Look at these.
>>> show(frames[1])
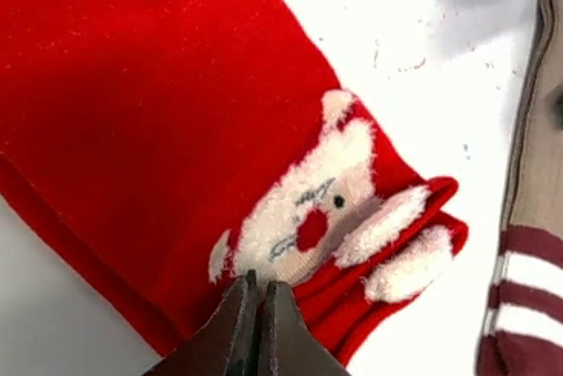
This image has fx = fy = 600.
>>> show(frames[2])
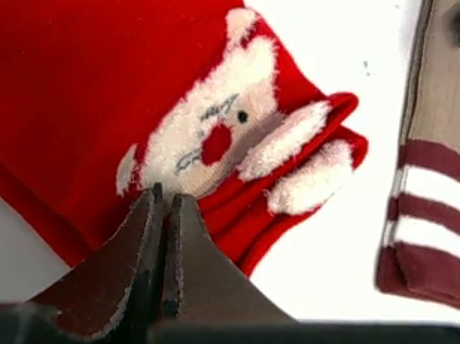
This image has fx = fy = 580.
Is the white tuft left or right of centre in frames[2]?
right
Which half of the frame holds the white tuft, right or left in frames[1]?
right
